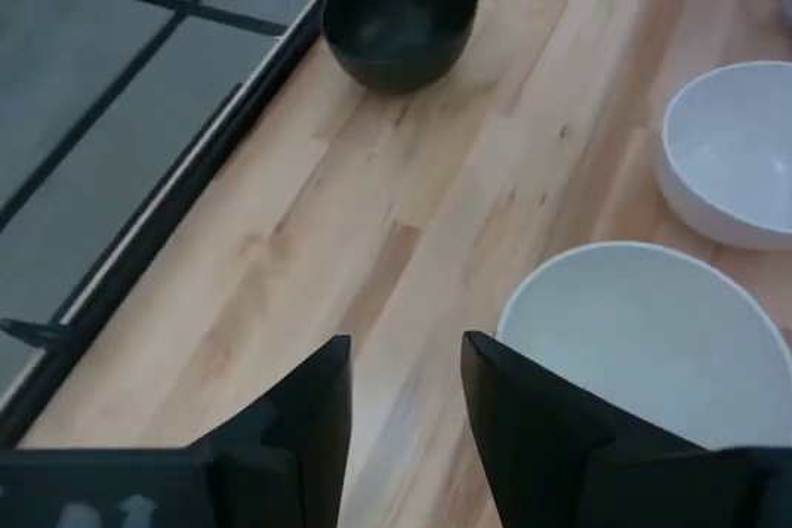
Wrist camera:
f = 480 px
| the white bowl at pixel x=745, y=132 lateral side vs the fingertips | right |
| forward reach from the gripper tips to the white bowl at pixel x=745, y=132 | 0.315 meters |
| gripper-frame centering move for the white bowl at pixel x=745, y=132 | 0.309 meters right; 0.030 meters up |
